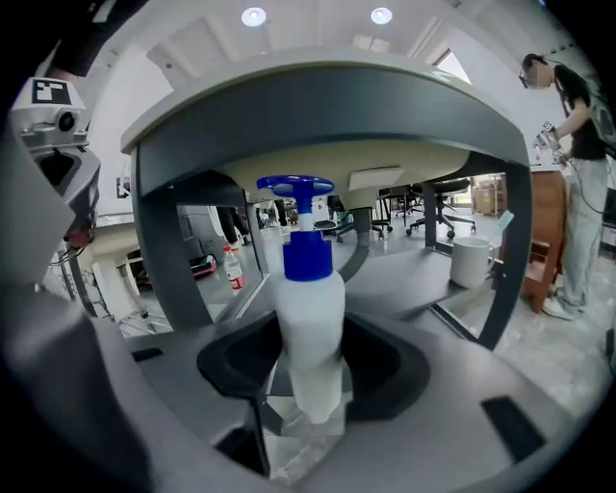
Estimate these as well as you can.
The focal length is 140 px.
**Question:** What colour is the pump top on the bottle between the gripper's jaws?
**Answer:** The pump top is blue.

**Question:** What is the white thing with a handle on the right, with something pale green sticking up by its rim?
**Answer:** It is a mug.

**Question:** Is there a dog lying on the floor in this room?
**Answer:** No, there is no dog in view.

**Question:** Depth-wise, the spot located at (413, 279) or the small red-capped bottle located at (235, 268): which comes first?
**Answer:** spot located at (413, 279)

**Question:** Check whether the spot at (392, 262) lies at a greater depth than the spot at (225, 191). Yes or no?
**Answer:** Yes

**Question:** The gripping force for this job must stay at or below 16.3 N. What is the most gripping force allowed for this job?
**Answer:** 16.3 N.

